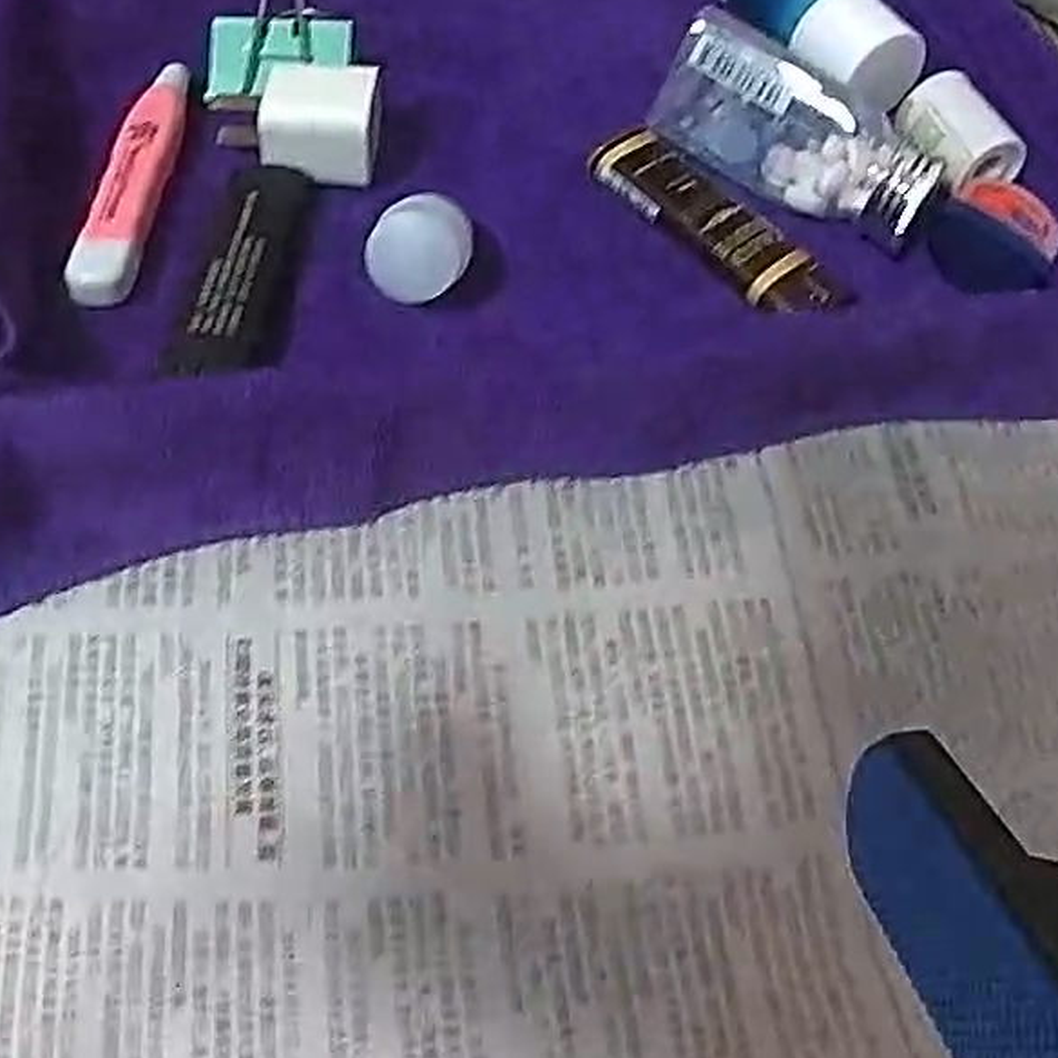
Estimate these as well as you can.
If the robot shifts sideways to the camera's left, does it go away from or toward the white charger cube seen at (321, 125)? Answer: Toward.
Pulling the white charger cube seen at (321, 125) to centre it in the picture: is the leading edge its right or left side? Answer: Right.
